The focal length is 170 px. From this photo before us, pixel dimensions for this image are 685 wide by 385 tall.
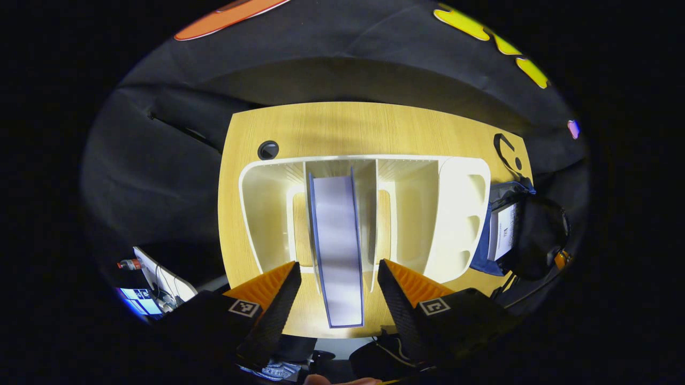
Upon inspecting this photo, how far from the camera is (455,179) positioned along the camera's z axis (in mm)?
197

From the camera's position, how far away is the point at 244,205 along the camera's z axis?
209mm

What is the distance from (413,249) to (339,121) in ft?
1.259

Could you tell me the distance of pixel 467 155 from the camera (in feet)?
1.283

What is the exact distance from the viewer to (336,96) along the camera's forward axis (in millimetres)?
384

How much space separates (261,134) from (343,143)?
23.2 cm

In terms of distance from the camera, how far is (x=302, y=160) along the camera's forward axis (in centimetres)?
18.6

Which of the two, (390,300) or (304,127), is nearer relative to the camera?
(390,300)

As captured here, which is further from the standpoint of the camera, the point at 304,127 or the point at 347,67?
the point at 304,127

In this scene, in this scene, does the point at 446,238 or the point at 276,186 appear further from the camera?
the point at 276,186

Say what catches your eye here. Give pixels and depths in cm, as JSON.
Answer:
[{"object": "white bookshelf", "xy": [461, 214], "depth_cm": 20.5}]

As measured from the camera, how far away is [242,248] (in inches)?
15.41

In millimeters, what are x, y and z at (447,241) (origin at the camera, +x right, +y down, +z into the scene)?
(161, 82, 215)

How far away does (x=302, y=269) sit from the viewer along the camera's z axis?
375mm

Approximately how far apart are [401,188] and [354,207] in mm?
245

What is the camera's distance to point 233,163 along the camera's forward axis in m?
0.411

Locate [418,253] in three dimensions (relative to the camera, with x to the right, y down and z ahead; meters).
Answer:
(0.136, 0.119, 0.262)

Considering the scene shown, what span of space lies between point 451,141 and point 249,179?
1.647 feet
